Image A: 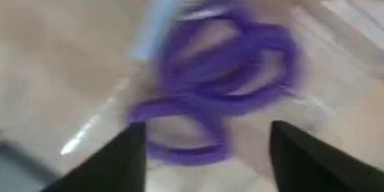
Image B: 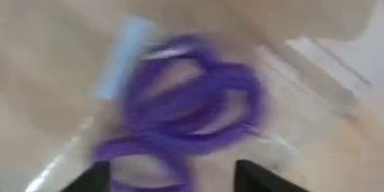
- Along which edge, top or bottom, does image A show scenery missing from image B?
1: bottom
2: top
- 1
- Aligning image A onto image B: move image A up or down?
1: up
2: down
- 2
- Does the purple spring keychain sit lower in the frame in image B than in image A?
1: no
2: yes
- 2
